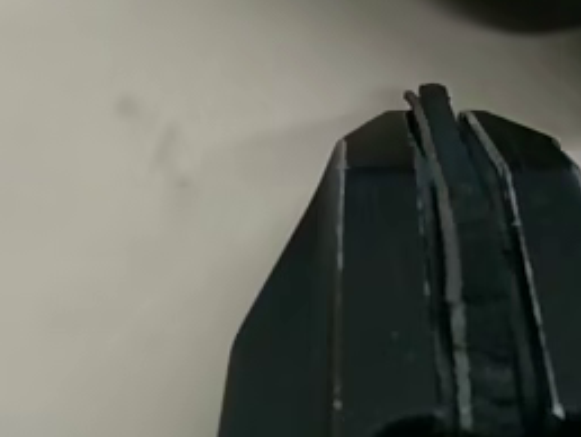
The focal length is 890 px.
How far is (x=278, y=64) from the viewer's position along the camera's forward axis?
0.349ft

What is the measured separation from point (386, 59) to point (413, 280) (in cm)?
5.0

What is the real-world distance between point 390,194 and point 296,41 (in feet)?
0.141

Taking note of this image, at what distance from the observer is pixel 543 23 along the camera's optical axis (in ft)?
0.342

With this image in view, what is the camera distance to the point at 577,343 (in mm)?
59

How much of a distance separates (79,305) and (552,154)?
0.050 metres

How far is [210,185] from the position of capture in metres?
0.100

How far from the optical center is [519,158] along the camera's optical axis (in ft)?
0.244

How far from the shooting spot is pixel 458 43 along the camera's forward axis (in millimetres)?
106

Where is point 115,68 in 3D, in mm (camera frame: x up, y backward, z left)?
(18, -107, 20)

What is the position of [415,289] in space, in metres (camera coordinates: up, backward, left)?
(-0.005, -0.061, -0.009)

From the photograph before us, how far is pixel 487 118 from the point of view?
0.088 meters

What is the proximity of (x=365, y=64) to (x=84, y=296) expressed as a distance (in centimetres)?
4.1

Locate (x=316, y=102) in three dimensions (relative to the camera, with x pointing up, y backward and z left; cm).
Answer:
(1.4, -10.4, -0.3)

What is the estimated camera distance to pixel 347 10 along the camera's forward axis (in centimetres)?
10.9

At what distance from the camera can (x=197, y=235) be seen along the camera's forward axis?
9.8 centimetres

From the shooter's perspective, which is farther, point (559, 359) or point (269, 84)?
point (269, 84)

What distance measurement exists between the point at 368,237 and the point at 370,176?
10 millimetres
